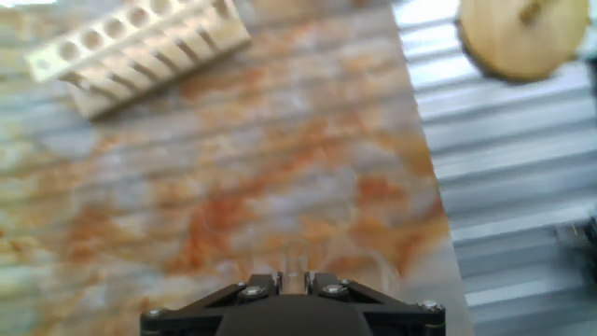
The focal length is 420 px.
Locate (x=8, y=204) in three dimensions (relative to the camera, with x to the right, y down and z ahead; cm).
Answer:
(-39.1, 5.4, 56.5)

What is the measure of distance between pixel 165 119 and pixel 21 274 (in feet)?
0.904

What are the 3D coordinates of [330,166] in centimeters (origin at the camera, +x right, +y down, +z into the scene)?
(3.9, 0.3, 55.4)

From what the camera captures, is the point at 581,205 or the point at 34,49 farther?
the point at 34,49

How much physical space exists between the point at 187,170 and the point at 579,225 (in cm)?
51.0

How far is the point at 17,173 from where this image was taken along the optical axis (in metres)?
0.569

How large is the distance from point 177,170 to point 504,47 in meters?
0.459

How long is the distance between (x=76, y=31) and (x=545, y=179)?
65.8cm

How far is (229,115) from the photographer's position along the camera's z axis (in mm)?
566

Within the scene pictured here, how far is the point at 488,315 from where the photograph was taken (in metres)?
0.527

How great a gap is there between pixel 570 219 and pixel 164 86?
1.819 ft

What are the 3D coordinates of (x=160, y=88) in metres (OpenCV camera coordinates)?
(-0.189, -0.102, 0.569)

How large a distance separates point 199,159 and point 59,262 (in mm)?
226

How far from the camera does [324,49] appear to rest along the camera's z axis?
571mm

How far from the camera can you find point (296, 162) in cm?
55.6

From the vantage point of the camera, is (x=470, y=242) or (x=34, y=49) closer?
(x=470, y=242)

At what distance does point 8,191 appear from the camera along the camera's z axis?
56.7 centimetres

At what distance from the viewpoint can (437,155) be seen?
0.552 meters

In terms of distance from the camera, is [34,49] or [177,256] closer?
[177,256]

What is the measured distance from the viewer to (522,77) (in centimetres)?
55.6

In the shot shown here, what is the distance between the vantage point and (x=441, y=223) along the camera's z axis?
541 millimetres
